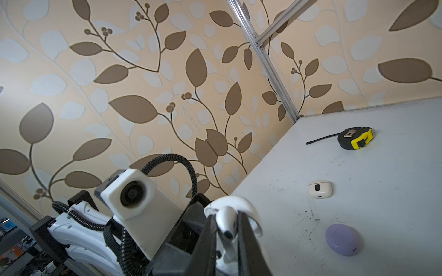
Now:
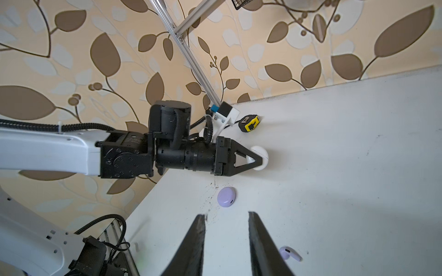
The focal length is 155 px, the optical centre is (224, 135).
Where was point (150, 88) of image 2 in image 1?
[229, 98]
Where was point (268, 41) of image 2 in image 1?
[391, 29]
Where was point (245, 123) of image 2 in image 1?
[350, 138]
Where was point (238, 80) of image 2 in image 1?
[329, 86]
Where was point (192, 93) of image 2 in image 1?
[267, 102]
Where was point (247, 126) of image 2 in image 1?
[355, 142]
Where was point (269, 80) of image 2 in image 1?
[383, 83]
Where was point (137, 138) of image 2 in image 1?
moved
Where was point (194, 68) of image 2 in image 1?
[271, 76]
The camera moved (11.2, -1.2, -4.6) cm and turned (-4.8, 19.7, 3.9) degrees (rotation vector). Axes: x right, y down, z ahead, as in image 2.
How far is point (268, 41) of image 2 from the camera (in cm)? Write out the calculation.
Match in image 1: (391, 29)
Lens distortion: small, but non-square pixels can throw off triangulation
Depth by eye ≈ 57.1 cm
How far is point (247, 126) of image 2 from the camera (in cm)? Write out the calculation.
Match in image 1: (355, 142)
Lens distortion: small
Without the rotation = (355, 142) rotated by (4.8, -19.7, -3.9) degrees = (282, 123)
Shift in x = 282 - 247 = 35 px
Pixels from centre = 282 - 224 = 58 px
Depth = (focal length * move right - pixels from centre * move ahead) / shift = (155 * 11.2 - 58 * (-4.6)) / 35 = (1736 - (-266.8)) / 35 = 2002.8 / 35 = 57.2 cm
